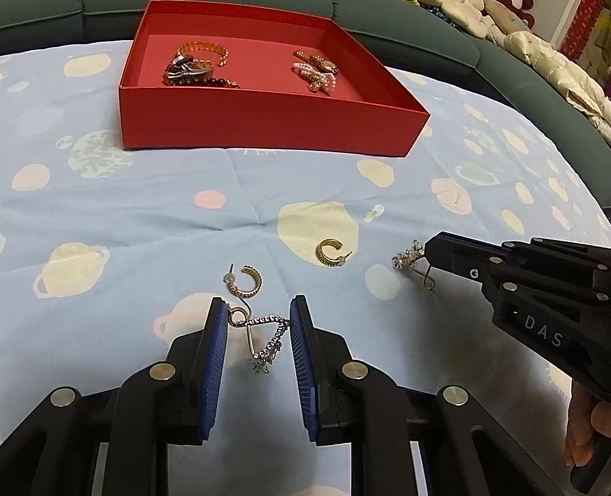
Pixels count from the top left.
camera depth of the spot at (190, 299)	15.5 cm
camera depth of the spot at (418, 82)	44.0 cm
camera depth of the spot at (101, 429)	6.0 cm
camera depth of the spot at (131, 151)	19.7 cm
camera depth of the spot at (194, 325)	14.8 cm
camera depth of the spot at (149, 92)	16.6 cm
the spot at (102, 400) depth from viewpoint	6.6 cm
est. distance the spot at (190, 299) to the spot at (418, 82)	45.8 cm
